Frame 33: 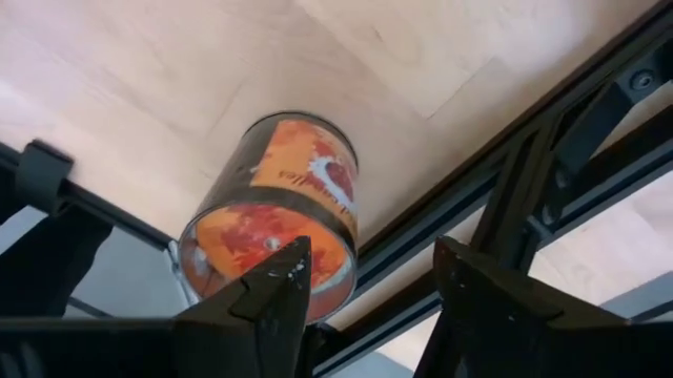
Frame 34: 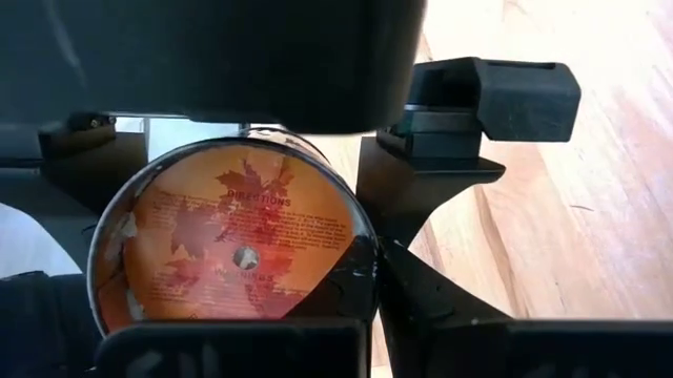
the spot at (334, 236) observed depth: 113 mm
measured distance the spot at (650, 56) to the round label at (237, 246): 295 mm
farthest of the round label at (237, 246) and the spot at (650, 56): The spot at (650, 56)
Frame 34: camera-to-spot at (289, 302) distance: 115 mm
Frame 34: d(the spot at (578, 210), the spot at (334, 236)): 206 mm
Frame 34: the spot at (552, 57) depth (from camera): 264 mm
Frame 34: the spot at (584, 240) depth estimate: 228 mm
